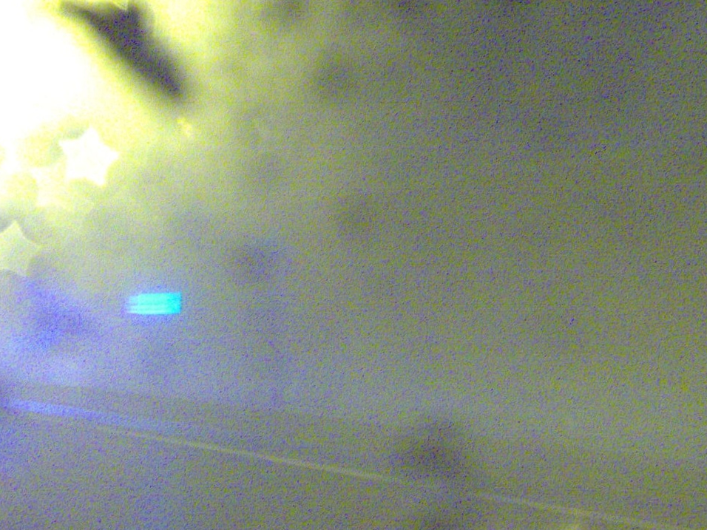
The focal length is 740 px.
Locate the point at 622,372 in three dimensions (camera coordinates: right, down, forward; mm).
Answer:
(2324, 915, 6506)

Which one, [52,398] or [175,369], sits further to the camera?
[52,398]

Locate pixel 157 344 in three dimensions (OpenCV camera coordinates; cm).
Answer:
(-285, 112, 1050)

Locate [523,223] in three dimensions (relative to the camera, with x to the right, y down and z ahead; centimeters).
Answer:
(162, -38, 718)

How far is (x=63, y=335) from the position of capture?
472 inches

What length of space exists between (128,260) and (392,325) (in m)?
5.03

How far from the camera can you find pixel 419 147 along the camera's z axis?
25.7 ft

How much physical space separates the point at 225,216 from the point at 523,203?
4147 millimetres

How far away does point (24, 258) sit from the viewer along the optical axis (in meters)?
13.0

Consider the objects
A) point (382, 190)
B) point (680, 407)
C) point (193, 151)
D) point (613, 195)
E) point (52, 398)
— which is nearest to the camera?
point (680, 407)

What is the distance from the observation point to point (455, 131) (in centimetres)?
764

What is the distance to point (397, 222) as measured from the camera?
26.7ft

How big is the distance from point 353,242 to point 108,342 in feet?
15.9

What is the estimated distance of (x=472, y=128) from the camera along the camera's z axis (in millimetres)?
7537

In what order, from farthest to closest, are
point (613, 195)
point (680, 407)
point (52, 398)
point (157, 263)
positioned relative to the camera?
point (52, 398), point (157, 263), point (613, 195), point (680, 407)

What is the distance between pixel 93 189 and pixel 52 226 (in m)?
1.38

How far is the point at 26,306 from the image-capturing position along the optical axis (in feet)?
41.8

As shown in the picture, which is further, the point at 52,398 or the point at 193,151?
the point at 52,398

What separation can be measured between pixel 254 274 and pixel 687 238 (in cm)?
511

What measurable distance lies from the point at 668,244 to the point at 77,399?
9.01m

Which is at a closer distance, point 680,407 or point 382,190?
point 680,407

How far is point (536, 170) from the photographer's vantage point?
279 inches

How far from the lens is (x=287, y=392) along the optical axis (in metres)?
8.76
